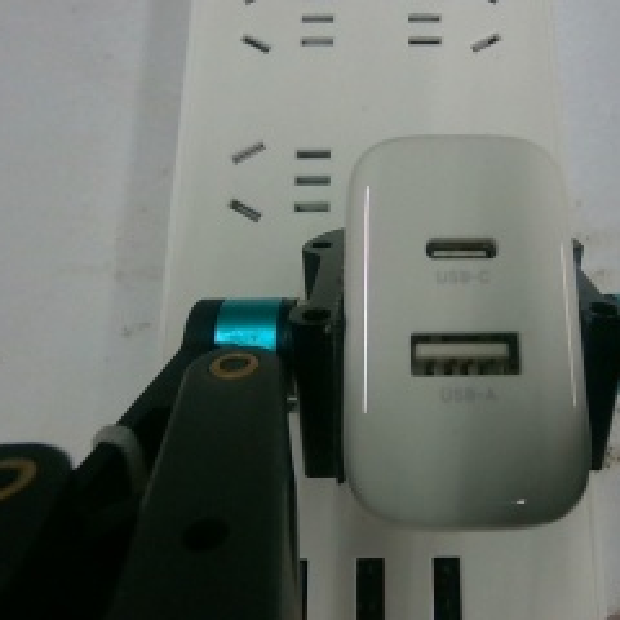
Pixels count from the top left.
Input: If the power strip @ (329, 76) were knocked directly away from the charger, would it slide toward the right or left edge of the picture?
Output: left
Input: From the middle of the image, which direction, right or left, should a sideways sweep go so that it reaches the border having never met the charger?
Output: left
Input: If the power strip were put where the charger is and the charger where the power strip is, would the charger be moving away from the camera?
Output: yes
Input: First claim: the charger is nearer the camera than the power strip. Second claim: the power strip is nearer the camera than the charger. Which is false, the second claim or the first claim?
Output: the second claim
